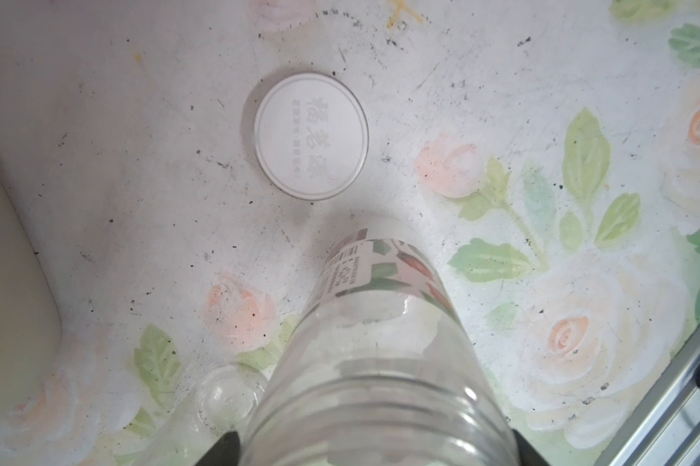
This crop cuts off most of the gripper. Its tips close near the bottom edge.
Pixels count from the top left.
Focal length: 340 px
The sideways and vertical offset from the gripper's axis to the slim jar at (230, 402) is 10 cm left and 10 cm down.
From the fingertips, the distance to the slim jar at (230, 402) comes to 17 cm.
